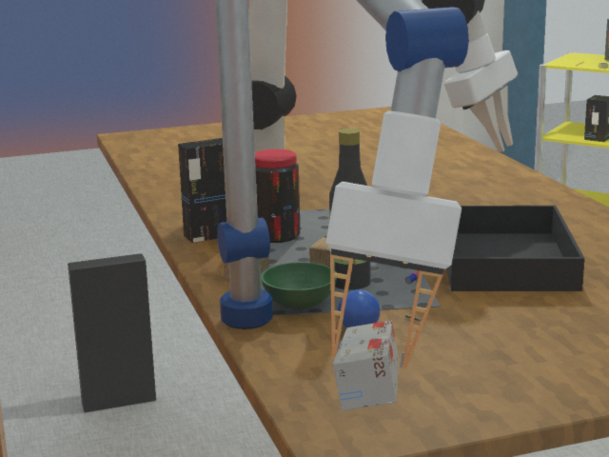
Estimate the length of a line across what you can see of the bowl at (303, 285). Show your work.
Actual size ~ 9.4 cm
Opposite edges: (263, 285), (330, 285)
Apparent size = 330 - 263 = 67 px
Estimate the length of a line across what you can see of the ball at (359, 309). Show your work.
Actual size ~ 4.7 cm
Opposite edges: (344, 309), (380, 309)
Apparent size = 380 - 344 = 36 px
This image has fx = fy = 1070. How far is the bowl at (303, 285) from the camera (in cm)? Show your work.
Depth = focal length * actual size / apparent size = 1070 * 9.4 / 67 = 150.1 cm
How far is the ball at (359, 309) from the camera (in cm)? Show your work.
Depth = focal length * actual size / apparent size = 1070 * 4.7 / 36 = 139.7 cm
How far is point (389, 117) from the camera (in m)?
0.96
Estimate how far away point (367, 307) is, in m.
1.39
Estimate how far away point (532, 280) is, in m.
1.54
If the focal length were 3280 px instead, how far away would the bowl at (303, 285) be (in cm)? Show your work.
Depth = focal length * actual size / apparent size = 3280 * 9.4 / 67 = 460.2 cm
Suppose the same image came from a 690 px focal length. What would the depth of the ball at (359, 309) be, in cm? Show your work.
Depth = focal length * actual size / apparent size = 690 * 4.7 / 36 = 90.1 cm
